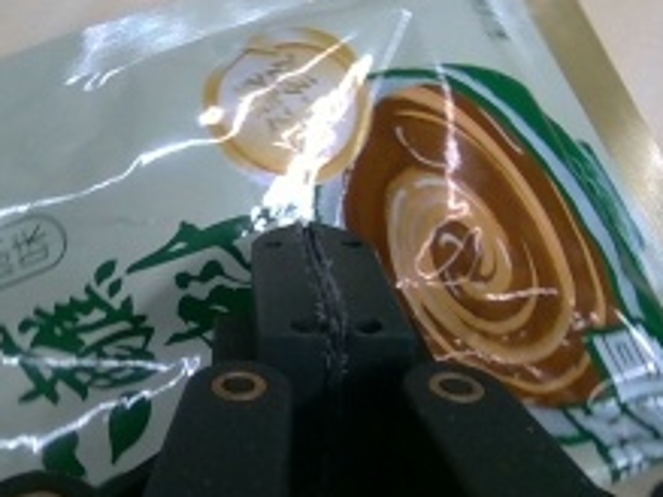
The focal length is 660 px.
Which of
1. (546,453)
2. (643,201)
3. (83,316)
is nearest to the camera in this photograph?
(546,453)

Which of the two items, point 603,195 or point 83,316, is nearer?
point 83,316

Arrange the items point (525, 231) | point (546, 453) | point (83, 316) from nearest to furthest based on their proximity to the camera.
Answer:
point (546, 453)
point (83, 316)
point (525, 231)

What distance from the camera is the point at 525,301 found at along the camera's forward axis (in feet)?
0.347

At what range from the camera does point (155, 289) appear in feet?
0.300

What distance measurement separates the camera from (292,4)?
5.03 inches

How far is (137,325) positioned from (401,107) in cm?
5.4

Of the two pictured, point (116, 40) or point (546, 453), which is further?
point (116, 40)

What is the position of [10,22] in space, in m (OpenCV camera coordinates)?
(-0.059, -0.042, 0.113)

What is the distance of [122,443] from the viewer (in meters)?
0.085

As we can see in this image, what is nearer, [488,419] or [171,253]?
[488,419]

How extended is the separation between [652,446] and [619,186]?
0.163ft

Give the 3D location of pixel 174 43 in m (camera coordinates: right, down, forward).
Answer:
(-0.029, -0.038, 0.117)

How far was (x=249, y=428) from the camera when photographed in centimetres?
6.4

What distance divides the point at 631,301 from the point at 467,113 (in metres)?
0.040

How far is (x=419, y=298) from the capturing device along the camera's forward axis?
0.333ft

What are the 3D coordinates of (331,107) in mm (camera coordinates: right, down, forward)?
(0, -22, 105)

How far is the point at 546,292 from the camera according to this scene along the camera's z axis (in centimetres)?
10.7

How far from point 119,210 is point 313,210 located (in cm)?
2.9

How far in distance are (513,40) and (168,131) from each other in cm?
7.7

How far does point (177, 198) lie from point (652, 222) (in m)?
0.095

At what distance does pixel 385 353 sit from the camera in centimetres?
7.8

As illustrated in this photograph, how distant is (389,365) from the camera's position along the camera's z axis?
0.078m
